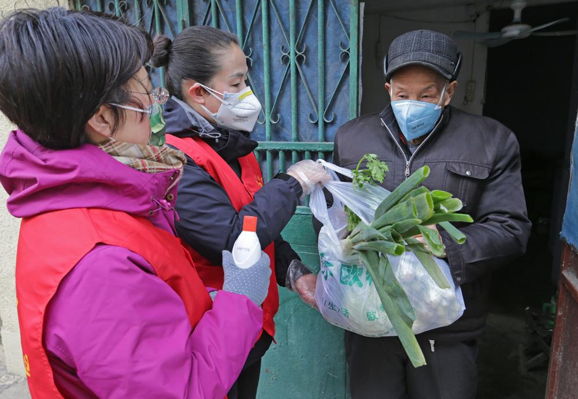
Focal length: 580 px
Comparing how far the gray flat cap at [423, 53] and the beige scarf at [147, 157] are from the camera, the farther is the gray flat cap.
